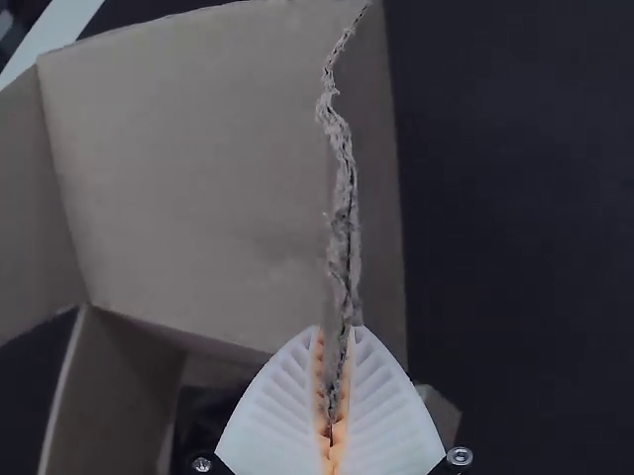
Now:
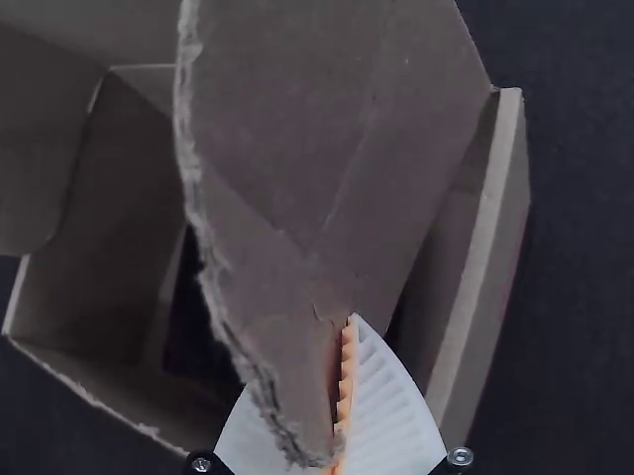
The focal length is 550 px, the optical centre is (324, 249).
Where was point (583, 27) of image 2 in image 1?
[535, 225]
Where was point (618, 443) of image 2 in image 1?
out of view
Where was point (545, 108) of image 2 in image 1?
[484, 325]
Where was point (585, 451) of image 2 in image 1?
out of view
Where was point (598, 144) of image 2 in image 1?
[531, 360]
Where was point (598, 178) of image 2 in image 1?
[526, 394]
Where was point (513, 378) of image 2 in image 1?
out of view
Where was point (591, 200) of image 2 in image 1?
[516, 416]
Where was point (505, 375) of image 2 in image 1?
out of view
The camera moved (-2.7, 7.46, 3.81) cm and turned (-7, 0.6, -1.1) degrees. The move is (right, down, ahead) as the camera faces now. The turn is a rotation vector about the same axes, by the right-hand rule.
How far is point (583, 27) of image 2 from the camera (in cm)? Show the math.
Match in image 1: (535, 225)
Lens distortion: too large to triangulate
Depth ≈ 23.8 cm
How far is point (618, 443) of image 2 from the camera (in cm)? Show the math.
Match in image 1: out of view, so can't triangulate
Depth ≈ 17.5 cm
